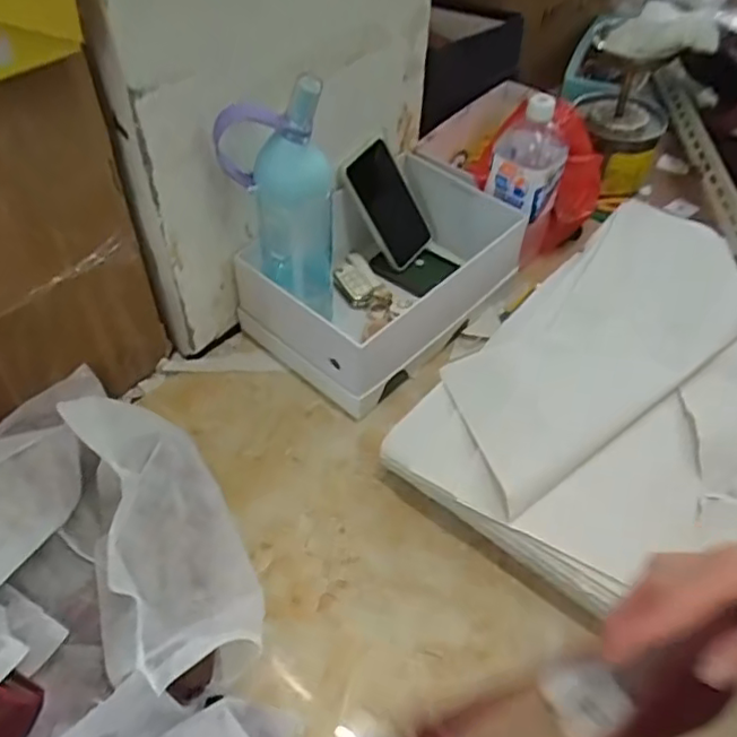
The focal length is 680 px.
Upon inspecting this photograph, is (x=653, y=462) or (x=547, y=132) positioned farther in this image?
(x=547, y=132)

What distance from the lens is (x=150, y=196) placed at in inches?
24.52

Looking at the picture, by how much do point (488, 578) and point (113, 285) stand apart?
0.47 metres

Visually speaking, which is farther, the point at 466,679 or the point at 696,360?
the point at 696,360

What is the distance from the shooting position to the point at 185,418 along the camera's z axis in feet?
2.45

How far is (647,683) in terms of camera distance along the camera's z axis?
36.9 centimetres

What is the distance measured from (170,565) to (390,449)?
230 millimetres

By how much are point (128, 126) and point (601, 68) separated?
736mm

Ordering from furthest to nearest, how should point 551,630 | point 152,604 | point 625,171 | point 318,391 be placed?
point 625,171, point 318,391, point 551,630, point 152,604

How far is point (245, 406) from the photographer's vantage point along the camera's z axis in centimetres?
76.6

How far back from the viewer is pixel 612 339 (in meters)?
0.75

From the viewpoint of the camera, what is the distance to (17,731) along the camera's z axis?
0.43 m

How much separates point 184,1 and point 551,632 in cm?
60.4

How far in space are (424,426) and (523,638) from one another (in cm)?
21.2

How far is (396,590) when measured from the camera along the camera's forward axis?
0.64 metres

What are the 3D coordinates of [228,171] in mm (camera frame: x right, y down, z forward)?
(-134, -189, 648)

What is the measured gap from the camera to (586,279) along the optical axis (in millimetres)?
787

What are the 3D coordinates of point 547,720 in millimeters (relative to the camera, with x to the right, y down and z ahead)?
(97, 191, 366)

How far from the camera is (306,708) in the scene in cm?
56.2

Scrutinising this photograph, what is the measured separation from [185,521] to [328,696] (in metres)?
0.19

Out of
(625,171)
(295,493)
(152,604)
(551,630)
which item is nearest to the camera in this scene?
(152,604)

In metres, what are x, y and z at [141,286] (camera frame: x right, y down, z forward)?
(-0.239, -0.087, 0.713)

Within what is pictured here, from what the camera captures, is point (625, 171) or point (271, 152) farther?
point (625, 171)
